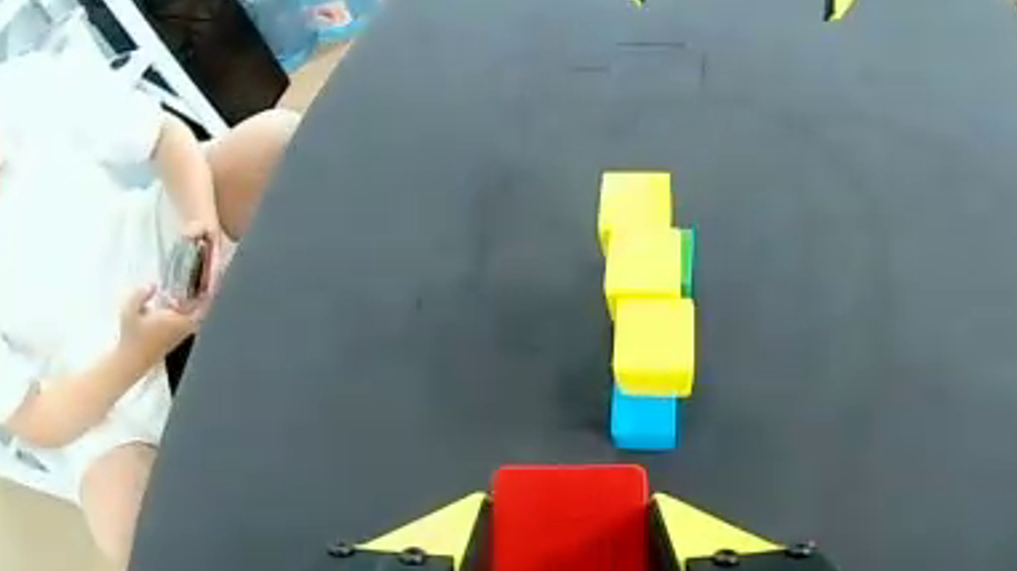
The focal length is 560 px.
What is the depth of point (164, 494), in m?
0.301
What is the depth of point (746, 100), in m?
0.377
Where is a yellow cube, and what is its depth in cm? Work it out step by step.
Position in the image: (652, 329)
Edge pixels: (653, 300), (653, 396)
Apparent size = 396 − 300 = 96 px
Actual size ≈ 3.7 cm
Distance = focal length × actual size / apparent size = 560 × 3.7 / 96 = 21.6 cm
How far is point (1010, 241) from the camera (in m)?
0.289
